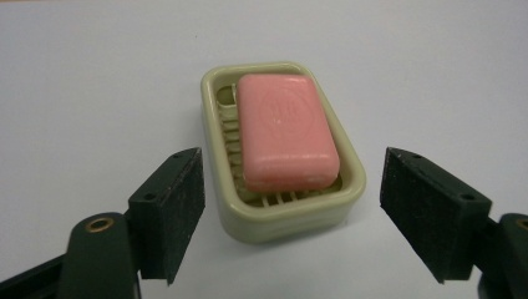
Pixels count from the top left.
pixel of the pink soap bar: (287, 131)
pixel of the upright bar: Not found
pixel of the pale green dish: (348, 198)
